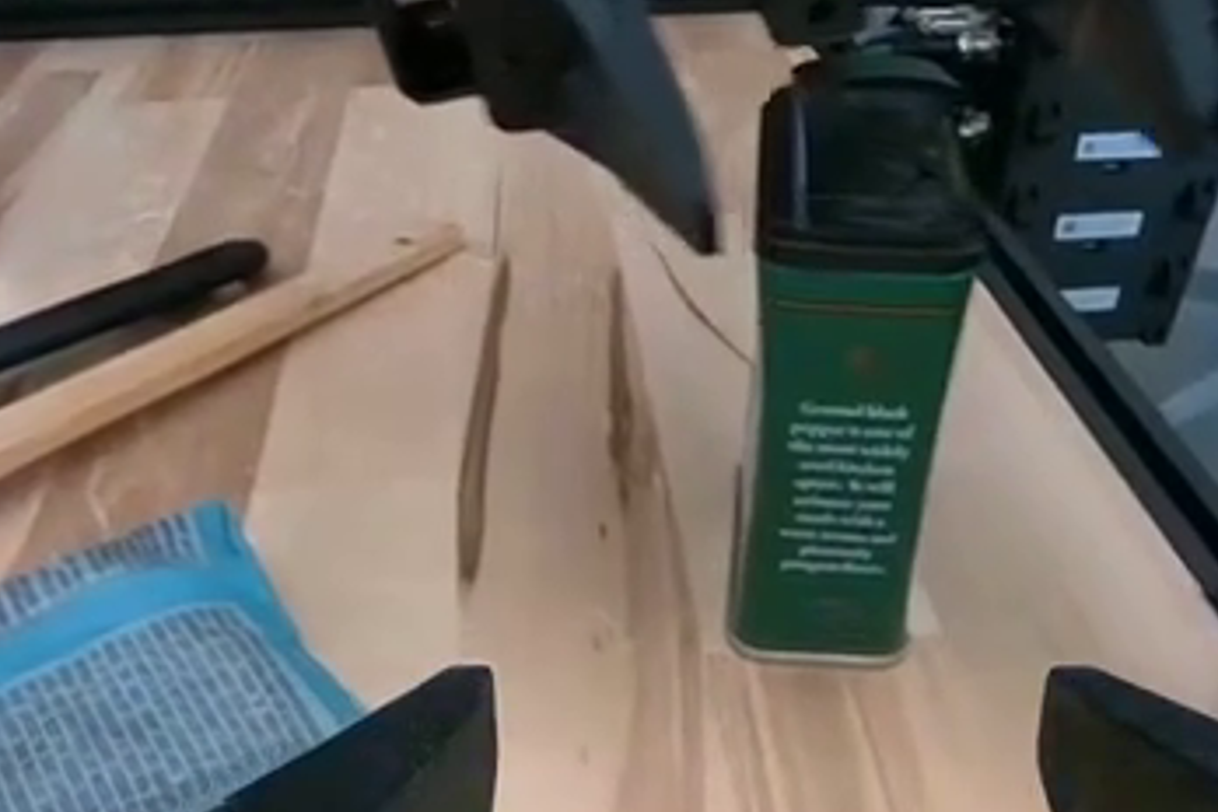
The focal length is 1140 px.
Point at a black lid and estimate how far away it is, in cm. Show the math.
Location: (866, 190)
Opposite edges: (764, 164), (960, 164)
Span in the image = 960 - 764 = 196 px
Actual span: about 3.1 cm
Depth = focal length * actual span / span in the image = 1140 * 3.1 / 196 = 18.0 cm
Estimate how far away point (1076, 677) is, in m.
0.097
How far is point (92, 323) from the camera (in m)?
0.279
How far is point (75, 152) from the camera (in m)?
0.390
